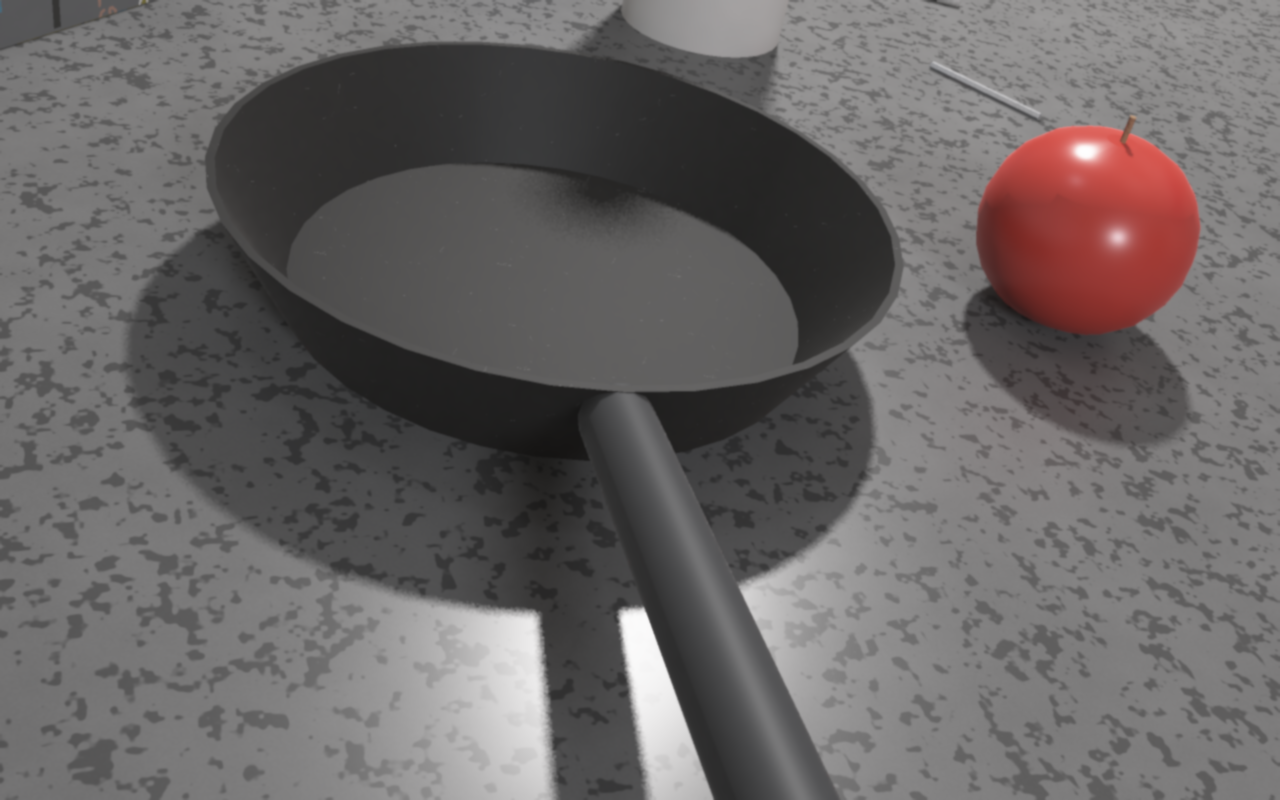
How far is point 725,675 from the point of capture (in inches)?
10.84

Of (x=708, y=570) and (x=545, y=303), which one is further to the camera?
(x=545, y=303)

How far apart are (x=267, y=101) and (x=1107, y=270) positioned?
311mm

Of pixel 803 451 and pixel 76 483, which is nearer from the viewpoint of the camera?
pixel 76 483

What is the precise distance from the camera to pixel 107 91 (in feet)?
1.865

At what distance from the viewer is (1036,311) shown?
1.734ft

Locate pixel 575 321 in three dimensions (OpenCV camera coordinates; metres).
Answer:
(-0.023, -0.028, 0.486)

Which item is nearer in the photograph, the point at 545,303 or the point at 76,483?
the point at 76,483

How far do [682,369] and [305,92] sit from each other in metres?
0.179

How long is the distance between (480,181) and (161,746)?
0.295 metres

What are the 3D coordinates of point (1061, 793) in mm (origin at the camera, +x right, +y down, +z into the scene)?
(109, 102, 356)

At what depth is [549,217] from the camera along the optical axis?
0.542 meters

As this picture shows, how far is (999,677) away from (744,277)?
202mm

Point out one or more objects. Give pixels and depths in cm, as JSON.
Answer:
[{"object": "pan", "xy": [572, 281], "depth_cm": 50.7}]

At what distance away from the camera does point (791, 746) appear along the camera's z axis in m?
0.257

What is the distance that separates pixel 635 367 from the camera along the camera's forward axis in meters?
0.469

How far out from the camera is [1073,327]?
1.735 feet

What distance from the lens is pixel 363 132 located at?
537 mm
